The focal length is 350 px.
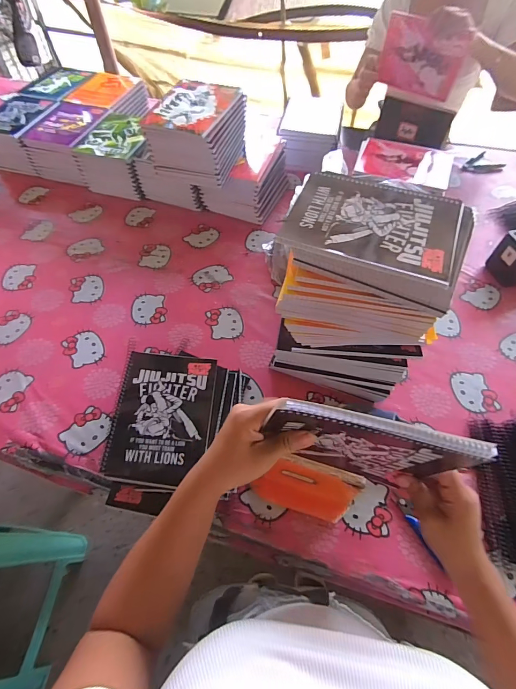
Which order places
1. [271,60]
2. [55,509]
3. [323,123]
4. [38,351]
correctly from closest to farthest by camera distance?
[38,351] < [55,509] < [271,60] < [323,123]

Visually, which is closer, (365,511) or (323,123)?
(365,511)

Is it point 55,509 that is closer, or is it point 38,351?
point 38,351

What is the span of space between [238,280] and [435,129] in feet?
2.50

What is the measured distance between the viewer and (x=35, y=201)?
946 millimetres

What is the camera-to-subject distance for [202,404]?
0.55 meters

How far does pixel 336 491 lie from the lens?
519 millimetres

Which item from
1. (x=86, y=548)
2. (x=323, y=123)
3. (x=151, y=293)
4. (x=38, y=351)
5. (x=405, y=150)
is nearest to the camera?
(x=38, y=351)

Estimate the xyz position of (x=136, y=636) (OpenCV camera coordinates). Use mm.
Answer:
(-110, 265, 311)

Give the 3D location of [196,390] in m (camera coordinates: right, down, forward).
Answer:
(-0.101, 0.075, 0.568)

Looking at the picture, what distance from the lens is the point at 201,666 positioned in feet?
0.75

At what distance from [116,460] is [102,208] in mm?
701

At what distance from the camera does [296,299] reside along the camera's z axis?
1.570ft

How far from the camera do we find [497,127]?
58.26 inches

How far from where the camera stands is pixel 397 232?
0.42 metres

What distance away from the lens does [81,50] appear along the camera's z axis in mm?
1890

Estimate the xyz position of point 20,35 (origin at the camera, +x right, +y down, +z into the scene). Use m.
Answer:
(-1.093, -1.415, 1.605)

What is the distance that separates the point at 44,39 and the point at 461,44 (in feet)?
6.39

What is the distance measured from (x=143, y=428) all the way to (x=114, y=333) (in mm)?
250

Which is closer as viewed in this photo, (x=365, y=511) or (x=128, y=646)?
(x=128, y=646)

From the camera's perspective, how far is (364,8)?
55.88 inches

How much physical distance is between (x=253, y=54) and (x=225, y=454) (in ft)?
6.08

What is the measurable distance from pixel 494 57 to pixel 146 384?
1136 millimetres
